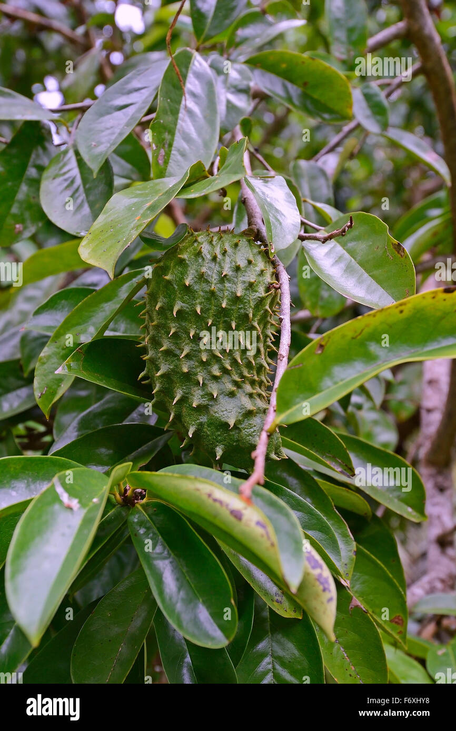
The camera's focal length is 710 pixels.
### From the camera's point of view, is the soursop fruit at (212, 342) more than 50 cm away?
yes

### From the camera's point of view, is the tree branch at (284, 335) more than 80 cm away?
no

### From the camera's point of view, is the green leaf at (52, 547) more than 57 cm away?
no

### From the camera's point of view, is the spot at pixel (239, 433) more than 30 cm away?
yes

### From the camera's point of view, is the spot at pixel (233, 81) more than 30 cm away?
yes

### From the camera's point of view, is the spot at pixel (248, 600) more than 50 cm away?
yes

